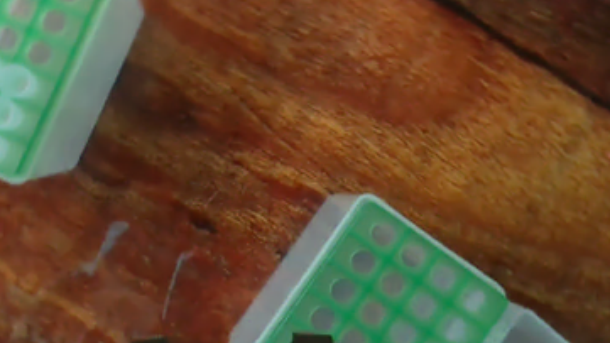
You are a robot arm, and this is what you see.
[request] So how far is the spot at pixel [130, 97] from the spot at pixel [261, 76]? I need it in centimeters.
[reply] 8.7 cm
[request] Depth to the spot at pixel [103, 169], please. I need it in centimeters.
[reply] 49.2 cm
[request] Say the depth of the spot at pixel [550, 196]. I need it in centimeters.
[reply] 52.1 cm
